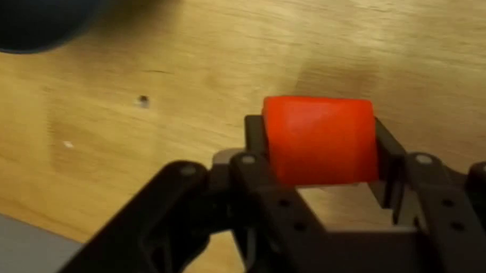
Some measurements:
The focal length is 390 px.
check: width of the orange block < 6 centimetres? yes
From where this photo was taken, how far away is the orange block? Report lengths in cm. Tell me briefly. Roughly 14.5 centimetres.
